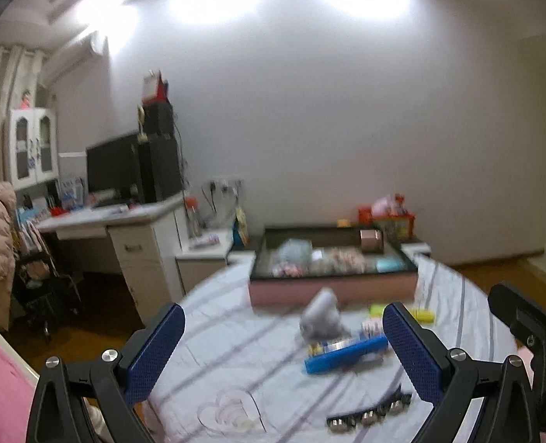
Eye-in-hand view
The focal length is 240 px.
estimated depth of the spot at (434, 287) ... 35.2 cm
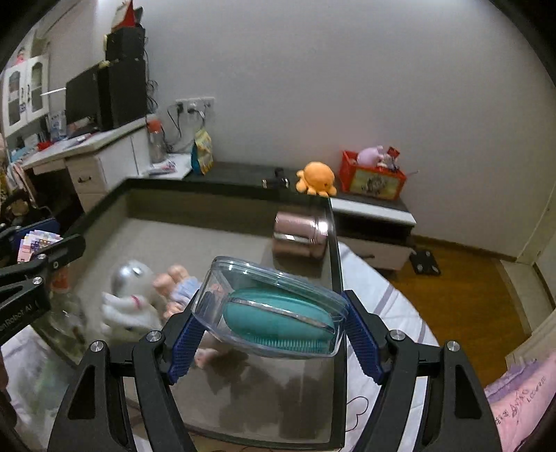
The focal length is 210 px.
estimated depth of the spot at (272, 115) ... 99.1 cm
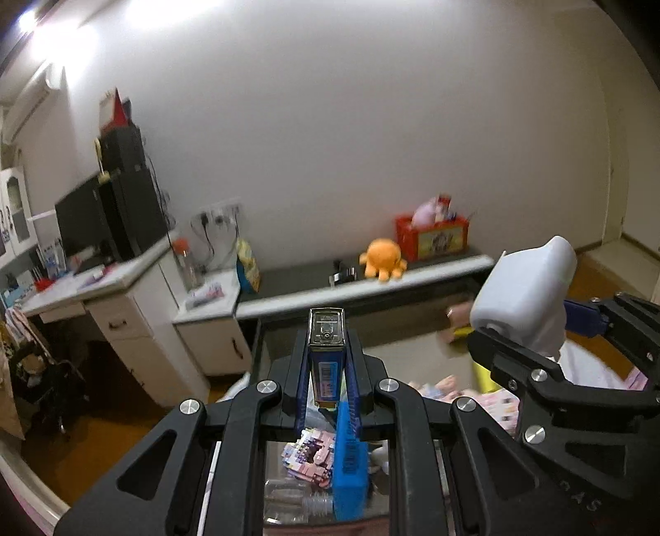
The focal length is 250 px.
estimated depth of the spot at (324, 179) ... 112.7 cm
